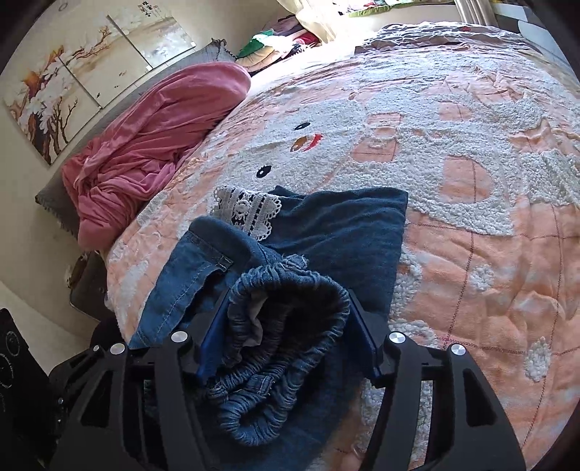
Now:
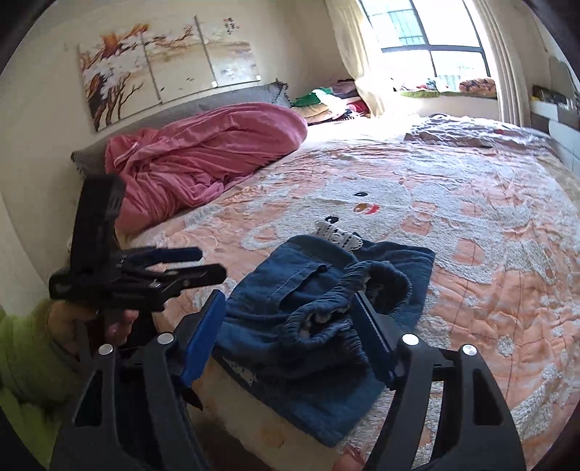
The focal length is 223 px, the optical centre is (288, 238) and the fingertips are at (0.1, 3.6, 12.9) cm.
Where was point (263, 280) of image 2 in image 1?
[156, 305]
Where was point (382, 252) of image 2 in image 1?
[315, 212]
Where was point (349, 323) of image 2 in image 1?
[229, 382]
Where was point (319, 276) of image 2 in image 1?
[213, 292]
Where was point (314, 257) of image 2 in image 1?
[213, 252]
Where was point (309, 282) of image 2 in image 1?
[201, 304]
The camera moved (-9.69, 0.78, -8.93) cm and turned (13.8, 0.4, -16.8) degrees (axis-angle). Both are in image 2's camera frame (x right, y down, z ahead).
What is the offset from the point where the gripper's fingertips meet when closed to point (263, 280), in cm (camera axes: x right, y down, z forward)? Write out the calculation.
Match in image 1: (156, 305)
Lens distortion: too large to triangulate
Depth ~ 22.2 cm
Right of the camera = (x - centre x) * depth / focal length = (263 - 288) * 22.2 / 223 = -2.5 cm
Down from the camera = (y - centre y) * depth / focal length = (280 - 238) * 22.2 / 223 = 4.2 cm
Offset = (right, down, depth) - fingertips = (-2.5, 4.2, 22.2) - (0.1, 3.6, 12.9) = (-2.6, 0.6, 9.3) cm
If I closed now, would that point be between the fingertips? no
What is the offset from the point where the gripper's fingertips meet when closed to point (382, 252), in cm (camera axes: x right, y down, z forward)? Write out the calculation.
Match in image 1: (315, 212)
Lens distortion: too large to triangulate
Depth ~ 25.1 cm
Right of the camera ~ 11.4 cm
Down from the camera ~ 1.7 cm
Offset = (right, down, depth) - fingertips = (11.4, 1.7, 25.1) - (0.1, 3.6, 12.9) = (11.3, -1.9, 12.2) cm
If I closed now, would that point be between the fingertips? no
